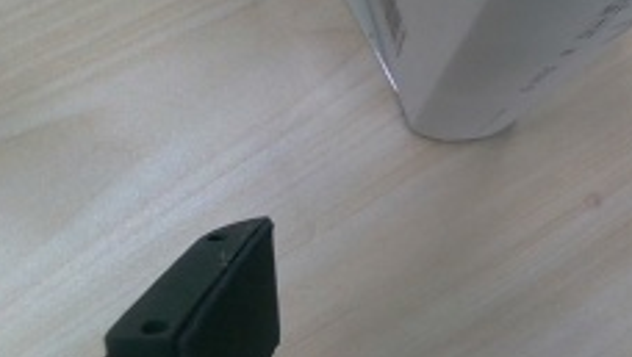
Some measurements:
[request] Let me know the depth of the surface at column 228, row 51. Measure in cm. No need to be exact.
[reply] approximately 20 cm
[request] Report the depth value at the surface at column 212, row 220. Measure in cm. No need to be exact.
[reply] approximately 19 cm
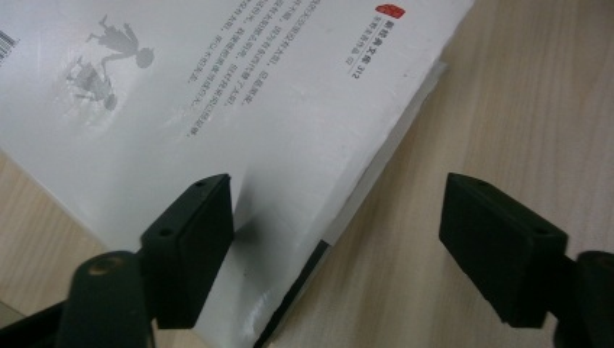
[request] Let me know the depth of the surface at column 338, row 100. Measure in cm. No need to be exact.
[reply] approximately 10 cm
[request] Report the depth value at the surface at column 196, row 105. Measure in cm. No need to be exact.
[reply] approximately 12 cm
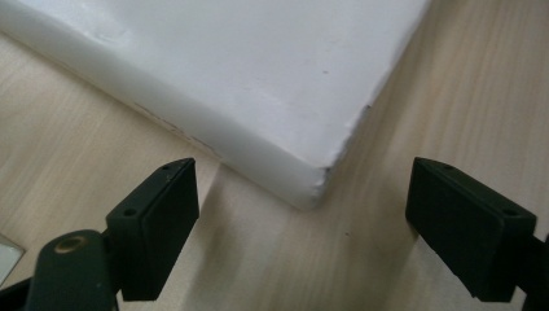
[request] Let me know the depth of the surface at column 251, row 205. Measure in cm. No need to be exact.
[reply] approximately 11 cm
[request] Report the depth value at the surface at column 99, row 44. Measure in cm. No need to be exact.
[reply] approximately 10 cm
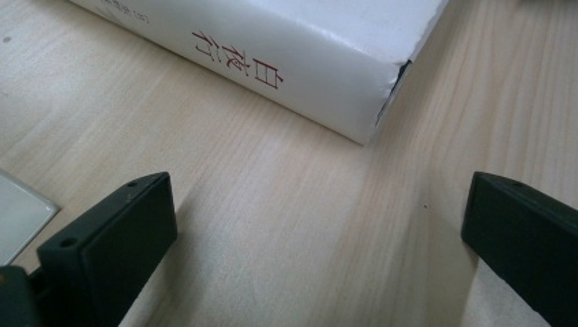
[request] Let me know the depth of the surface at column 292, row 199. Measure in cm. No need to be exact.
[reply] approximately 10 cm
[request] Report the depth value at the surface at column 376, row 116. Measure in cm. No need to be exact.
[reply] approximately 9 cm
